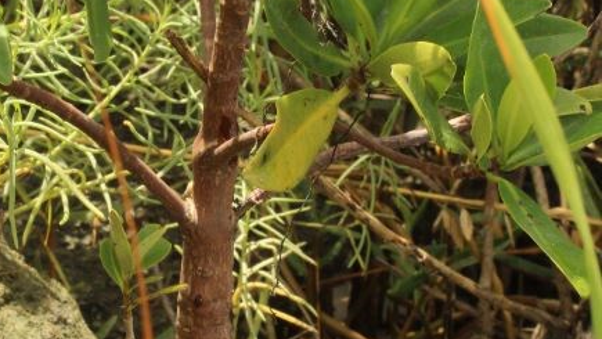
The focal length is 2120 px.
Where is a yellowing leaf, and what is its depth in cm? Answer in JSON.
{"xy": [294, 139], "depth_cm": 137.3}
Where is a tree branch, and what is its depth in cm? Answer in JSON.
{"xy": [101, 141], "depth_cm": 153.6}
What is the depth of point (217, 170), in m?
1.57
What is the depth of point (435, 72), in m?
1.37
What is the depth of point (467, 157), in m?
1.40
